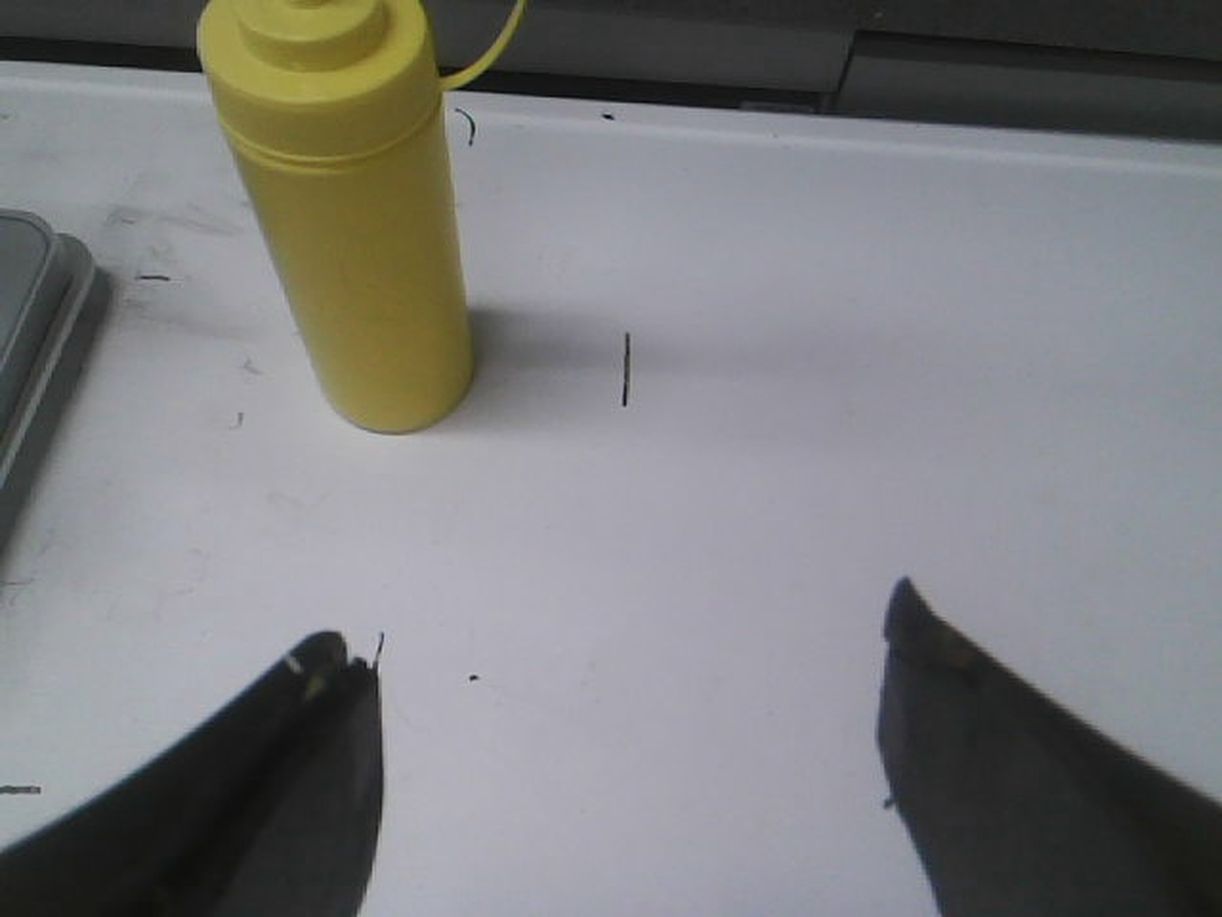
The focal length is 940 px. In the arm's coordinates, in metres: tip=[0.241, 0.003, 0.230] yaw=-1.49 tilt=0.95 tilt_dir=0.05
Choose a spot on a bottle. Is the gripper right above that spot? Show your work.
Bottle: pixel (325, 86)
Where the gripper would land: below the picture
Offset right in the picture: about -0.072 m
Offset up in the picture: about 0.169 m
Picture right, in the arm's axes = (cos(yaw), sin(yaw)) = (cos(-1.49), sin(-1.49)) = (0.081, -0.997)
Picture up, in the arm's axes = (-sin(yaw), cos(yaw)) = (0.997, 0.081)
Move = offset right * picture right + offset up * picture up = -0.072 * (0.081, -0.997) + 0.169 * (0.997, 0.081) = (0.163, 0.085) m
New position = tip + move = (0.241, 0.003) + (0.163, 0.085) = (0.404, 0.088) m
Length of the move = sqrt(0.163^2 + 0.085^2) = 0.184 m
Lined up (within 0.02 m)? 0.184 >= 0.02, so no
